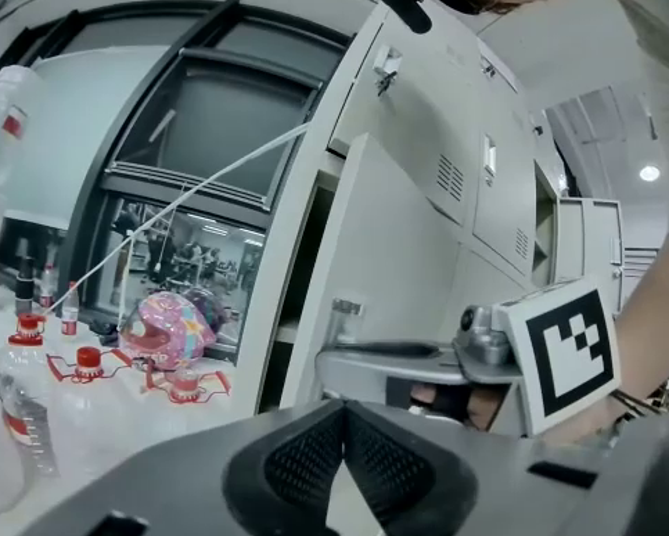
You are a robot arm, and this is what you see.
Check if the pink helmet at column 171, row 327 is closer to camera than the surface at column 272, row 173. Format: JSON
Answer: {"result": true}
Let me know the depth of the surface at column 288, row 197. Report lengths in mm. Roughly is fine. Format: JSON
Answer: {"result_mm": 240}
In the actual world, the surface at column 467, row 183 is how far from the surface at column 317, row 290? Report lengths in mm. Roughly is fine. Format: JSON
Answer: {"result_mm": 365}
Work out how far the surface at column 410, row 301 is from the camera's viewpoint. Report lengths in mm. Roughly is fine. Format: JSON
Answer: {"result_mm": 237}
